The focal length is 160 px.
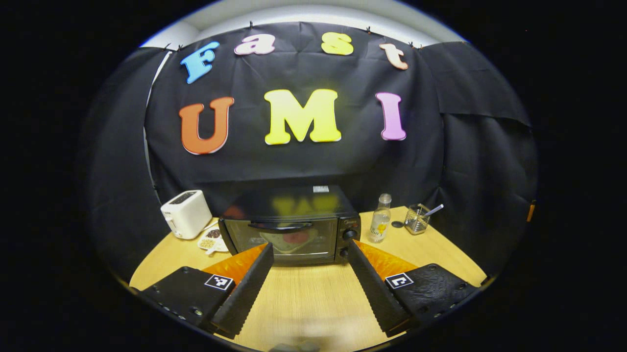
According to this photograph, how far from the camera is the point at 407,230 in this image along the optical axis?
19.09 inches

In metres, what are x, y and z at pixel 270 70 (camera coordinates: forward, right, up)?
(0.557, -0.200, 0.595)

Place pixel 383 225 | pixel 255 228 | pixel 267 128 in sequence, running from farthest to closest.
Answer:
1. pixel 267 128
2. pixel 383 225
3. pixel 255 228

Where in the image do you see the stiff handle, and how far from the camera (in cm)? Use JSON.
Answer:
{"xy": [280, 226], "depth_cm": 29.9}

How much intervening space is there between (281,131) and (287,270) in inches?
23.64

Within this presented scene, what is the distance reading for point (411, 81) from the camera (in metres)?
0.61

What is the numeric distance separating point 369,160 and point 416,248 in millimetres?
492

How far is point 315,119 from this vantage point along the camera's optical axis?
0.65 metres

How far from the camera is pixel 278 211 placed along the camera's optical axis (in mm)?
344

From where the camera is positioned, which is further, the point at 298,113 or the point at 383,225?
the point at 298,113

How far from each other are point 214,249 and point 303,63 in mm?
977

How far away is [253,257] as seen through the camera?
0.11m

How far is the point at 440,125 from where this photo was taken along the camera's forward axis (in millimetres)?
696

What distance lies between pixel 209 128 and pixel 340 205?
2.262 feet

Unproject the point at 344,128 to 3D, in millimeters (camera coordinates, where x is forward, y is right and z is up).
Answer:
(673, 146, 268)

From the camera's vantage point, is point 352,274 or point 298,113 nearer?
point 352,274

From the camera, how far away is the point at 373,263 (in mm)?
97

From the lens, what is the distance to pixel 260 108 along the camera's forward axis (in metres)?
0.61
